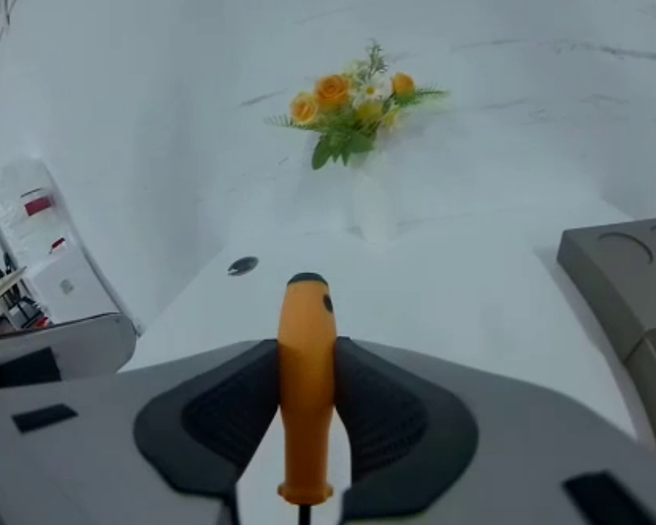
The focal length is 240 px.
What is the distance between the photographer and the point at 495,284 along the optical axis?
289 mm

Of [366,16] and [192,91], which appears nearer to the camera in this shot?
[366,16]

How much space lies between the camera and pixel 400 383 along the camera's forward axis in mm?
74

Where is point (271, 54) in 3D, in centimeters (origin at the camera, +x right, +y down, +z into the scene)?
(-9.4, -36.5, 32.1)

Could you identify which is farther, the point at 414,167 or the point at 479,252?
the point at 414,167

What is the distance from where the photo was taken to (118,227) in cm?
66.0

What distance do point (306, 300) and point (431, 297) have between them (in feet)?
0.79

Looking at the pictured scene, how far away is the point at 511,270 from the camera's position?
0.978 ft

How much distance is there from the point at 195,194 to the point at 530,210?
735 mm

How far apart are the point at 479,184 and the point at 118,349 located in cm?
52.5

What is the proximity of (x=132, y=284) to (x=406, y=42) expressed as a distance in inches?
47.28

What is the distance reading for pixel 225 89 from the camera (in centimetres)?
36.8

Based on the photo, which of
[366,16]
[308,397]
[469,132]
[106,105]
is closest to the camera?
[308,397]

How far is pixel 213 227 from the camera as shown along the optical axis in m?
0.57

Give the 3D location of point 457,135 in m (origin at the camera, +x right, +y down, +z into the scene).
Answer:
(0.229, -0.210, 0.355)

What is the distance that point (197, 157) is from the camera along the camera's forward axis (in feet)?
1.52

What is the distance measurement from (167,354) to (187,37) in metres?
0.59

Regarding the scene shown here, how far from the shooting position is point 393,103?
0.28m

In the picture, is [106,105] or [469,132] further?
[106,105]

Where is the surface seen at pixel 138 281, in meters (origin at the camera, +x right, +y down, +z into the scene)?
(-0.754, 0.101, 0.806)

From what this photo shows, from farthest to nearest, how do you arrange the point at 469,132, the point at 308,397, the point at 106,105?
the point at 106,105 > the point at 469,132 > the point at 308,397

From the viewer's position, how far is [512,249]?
326 millimetres

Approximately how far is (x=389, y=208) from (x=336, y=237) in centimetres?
12.9
